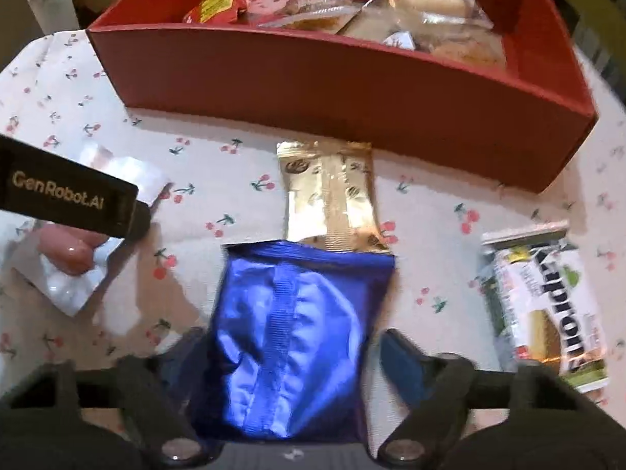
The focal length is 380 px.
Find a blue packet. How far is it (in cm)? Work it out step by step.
Position in the image: (295, 308)
Edge pixels: (209, 328), (361, 359)
Span in pixels = √((361 - 209)² + (359 - 328)²) = 155 px
True span ≈ 5.9 cm
Distance = focal length · true span / span in pixels = 380 · 5.9 / 155 = 14.5 cm
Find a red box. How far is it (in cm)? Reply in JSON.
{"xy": [514, 126], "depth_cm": 15.7}
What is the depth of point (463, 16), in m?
0.206
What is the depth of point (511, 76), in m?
0.237
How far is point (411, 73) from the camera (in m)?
0.156
